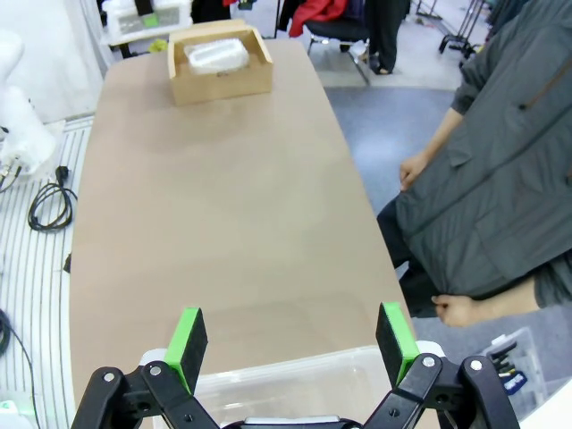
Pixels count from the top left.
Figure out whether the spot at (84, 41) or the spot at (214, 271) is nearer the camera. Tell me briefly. The spot at (214, 271), I think.
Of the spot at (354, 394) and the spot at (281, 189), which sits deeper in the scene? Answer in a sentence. The spot at (281, 189) is the farther one.
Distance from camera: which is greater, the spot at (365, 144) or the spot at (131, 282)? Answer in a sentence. The spot at (365, 144) lies farther out.
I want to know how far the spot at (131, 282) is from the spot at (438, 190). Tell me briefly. Around 60.9 cm, point to point.
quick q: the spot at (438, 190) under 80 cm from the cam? Yes
